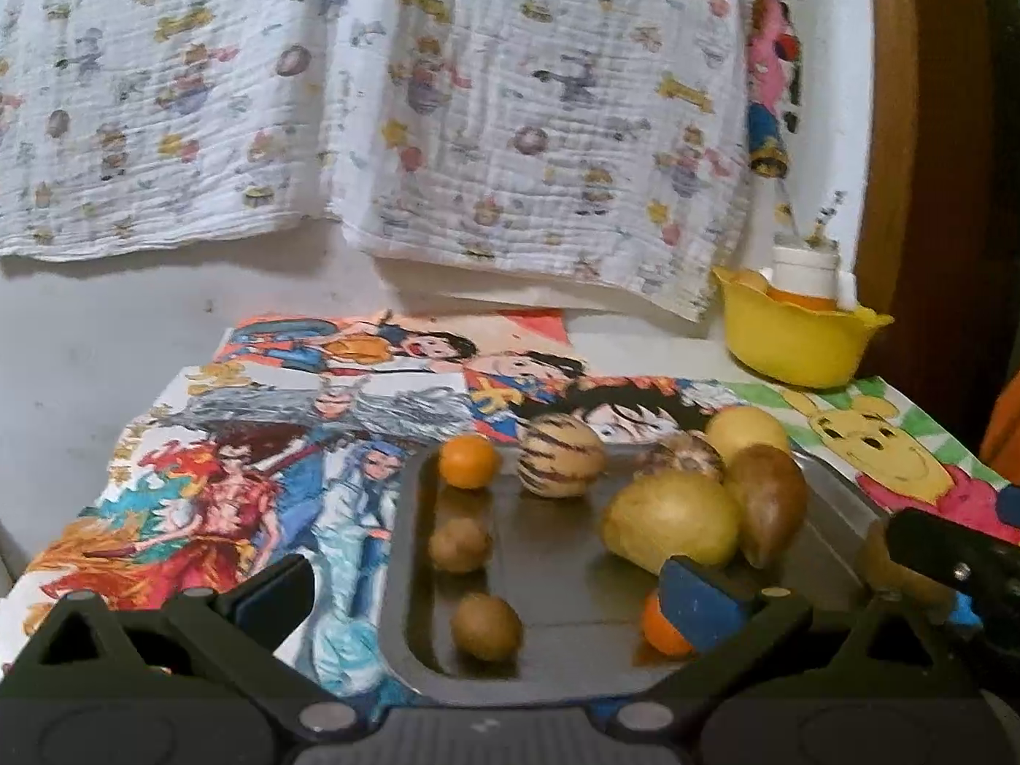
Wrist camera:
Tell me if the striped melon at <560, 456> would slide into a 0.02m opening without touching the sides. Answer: No.
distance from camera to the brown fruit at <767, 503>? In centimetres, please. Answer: The brown fruit at <767, 503> sits about 25.9cm away.
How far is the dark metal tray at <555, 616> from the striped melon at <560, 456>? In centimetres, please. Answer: Around 9.5cm.
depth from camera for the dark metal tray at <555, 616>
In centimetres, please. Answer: Depth: 23.8cm.
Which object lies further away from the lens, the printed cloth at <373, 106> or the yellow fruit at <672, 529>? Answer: The farther one is the printed cloth.
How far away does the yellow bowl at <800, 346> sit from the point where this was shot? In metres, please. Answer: Roughly 0.494m from the viewpoint.
